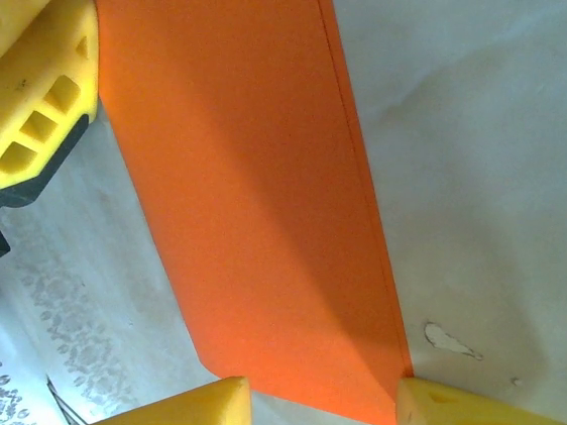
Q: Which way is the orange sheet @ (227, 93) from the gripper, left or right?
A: Left!
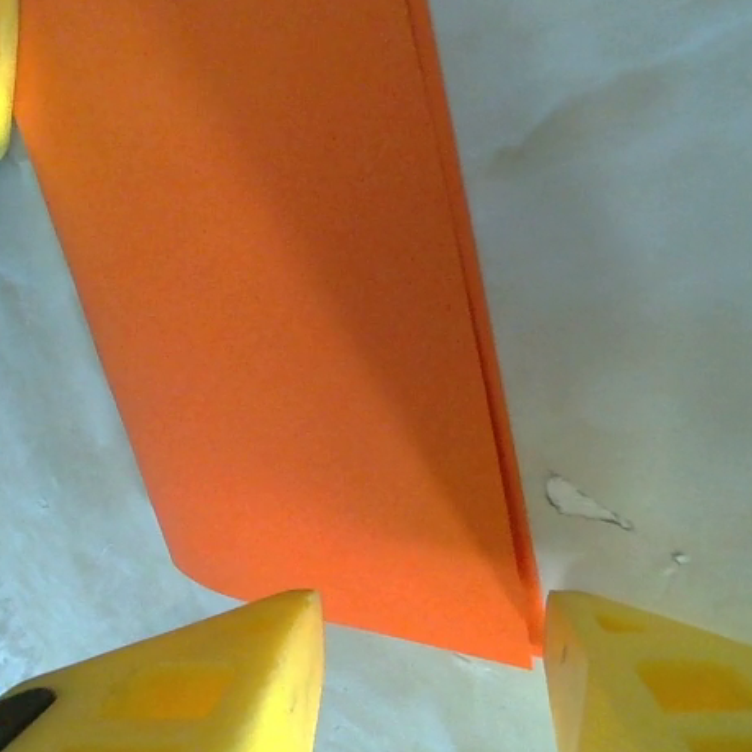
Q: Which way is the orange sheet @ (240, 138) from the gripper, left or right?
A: Left!
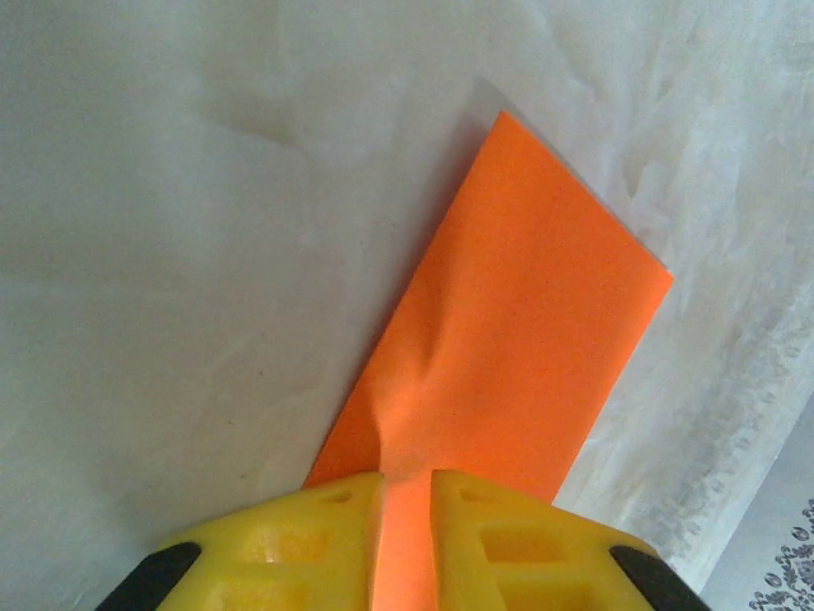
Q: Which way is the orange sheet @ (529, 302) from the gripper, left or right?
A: Right!
